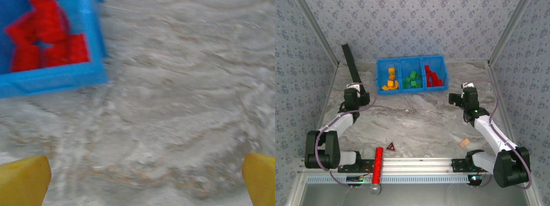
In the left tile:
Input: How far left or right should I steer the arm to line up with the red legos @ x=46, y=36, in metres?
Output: 0.141 metres left
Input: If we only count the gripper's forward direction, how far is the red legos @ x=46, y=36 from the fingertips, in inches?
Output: 8.5 inches
